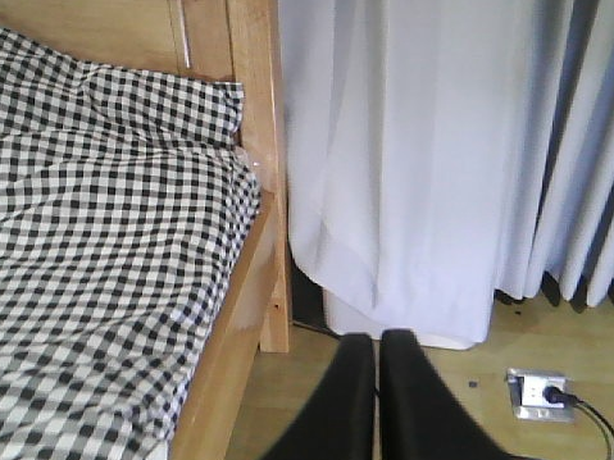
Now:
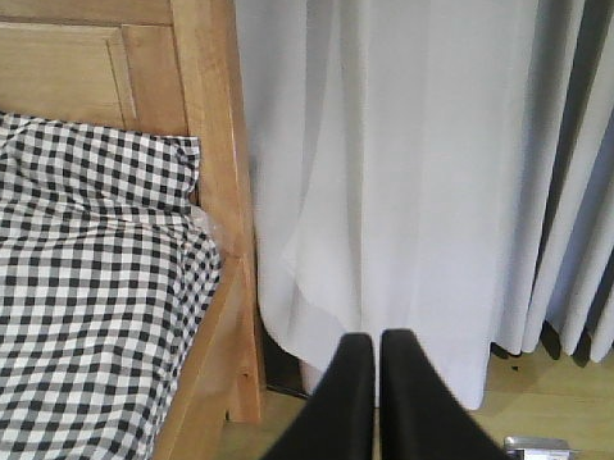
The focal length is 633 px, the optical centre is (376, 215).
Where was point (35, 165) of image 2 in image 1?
[105, 103]
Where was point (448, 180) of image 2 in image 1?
[458, 127]
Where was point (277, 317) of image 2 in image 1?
[305, 251]
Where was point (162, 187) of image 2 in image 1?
[211, 125]
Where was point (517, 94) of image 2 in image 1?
[520, 49]
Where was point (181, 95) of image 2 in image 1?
[229, 45]
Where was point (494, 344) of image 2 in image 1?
[498, 290]
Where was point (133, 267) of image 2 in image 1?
[193, 184]
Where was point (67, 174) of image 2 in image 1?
[132, 111]
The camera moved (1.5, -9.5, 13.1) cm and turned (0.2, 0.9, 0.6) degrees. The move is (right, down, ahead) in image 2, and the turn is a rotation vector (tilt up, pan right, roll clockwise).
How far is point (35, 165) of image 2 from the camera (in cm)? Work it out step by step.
Same point in image 1: (105, 103)
Lens distortion: small
With the camera's turn undone = (105, 103) rotated by (-0.2, -0.9, -0.6) degrees = (92, 107)
Parallax in y = 107 - 165 = -58 px
Pixels from centre = 107 - 215 = -108 px
Depth = (focal length * move down - pixels from centre * move ahead) / parallax = (633 * (-9.5) - (-108) * 13.1) / (-58) = (-6013.5 - (-1414.8)) / (-58) = -4598.7 / (-58) = 79.3 cm
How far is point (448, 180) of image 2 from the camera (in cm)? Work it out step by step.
Same point in image 1: (458, 127)
Lens distortion: small
With the camera's turn undone = (458, 127) rotated by (-0.2, -0.9, -0.6) degrees = (447, 129)
Parallax in y = 129 - 180 = -51 px
Pixels from centre = 129 - 215 = -86 px
Depth = (focal length * move down - pixels from centre * move ahead) / parallax = (633 * (-9.5) - (-86) * 13.1) / (-51) = (-6013.5 - (-1126.6)) / (-51) = -4886.9 / (-51) = 95.8 cm
